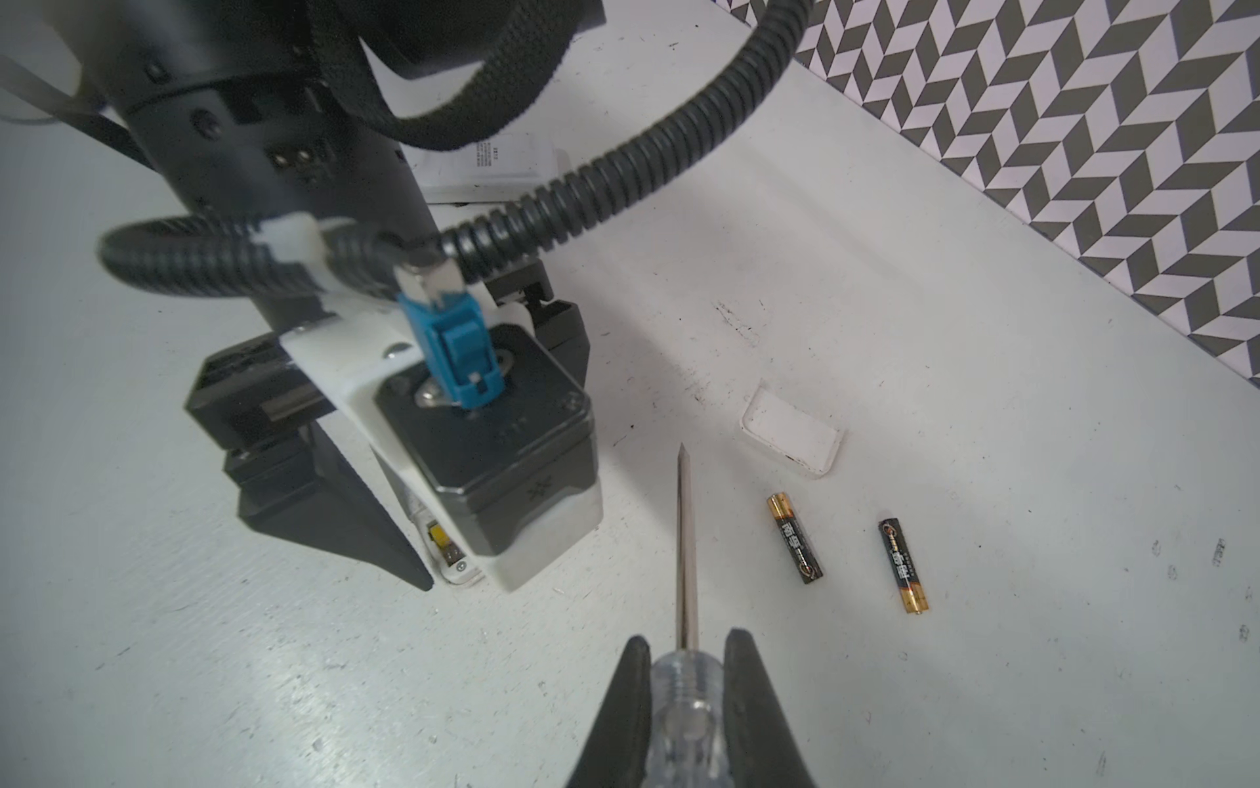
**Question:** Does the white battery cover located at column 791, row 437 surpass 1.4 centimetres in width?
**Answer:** yes

